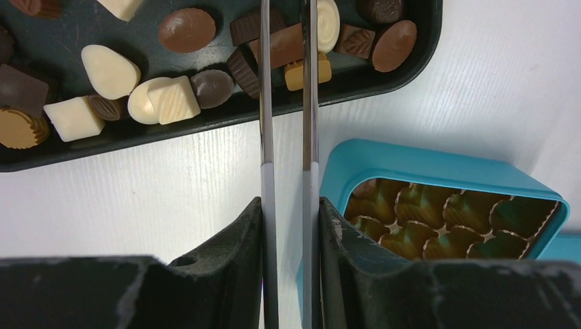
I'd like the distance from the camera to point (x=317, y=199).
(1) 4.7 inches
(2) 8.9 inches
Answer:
1
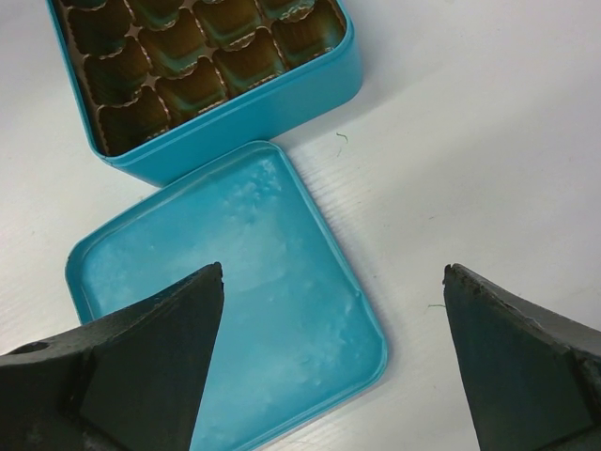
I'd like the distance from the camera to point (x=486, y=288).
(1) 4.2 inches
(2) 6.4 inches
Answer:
1
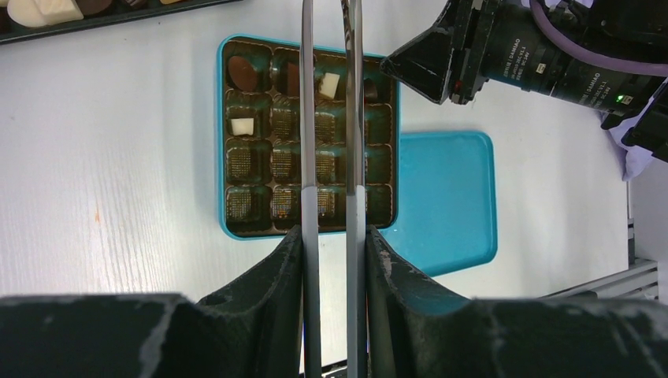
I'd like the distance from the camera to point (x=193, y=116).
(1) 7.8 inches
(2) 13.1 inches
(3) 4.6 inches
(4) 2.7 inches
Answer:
2
